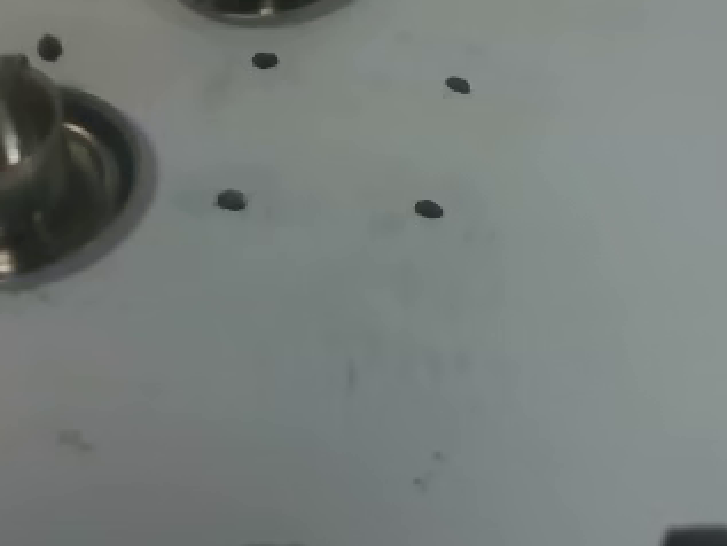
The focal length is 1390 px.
Query: how about pixel [79, 17], is it farther than 30 cm from the camera
(Y/N)
Result: Y
Query: Work out how far pixel [134, 134] is from pixel [349, 102].
Result: 8.0 cm
Query: how far pixel [60, 347] from pixel [666, 193]
Result: 21.0 cm
Query: Give me the range from the camera to pixel [134, 134].
Result: 51.2 cm
Query: For the log: distance between pixel [79, 17] and pixel [102, 193]?
Result: 10.6 cm
Query: Which is the more distant of pixel [269, 47] and pixel [60, 347]?
Result: pixel [269, 47]
Query: Estimate depth: pixel [666, 193].
Result: 47.9 cm
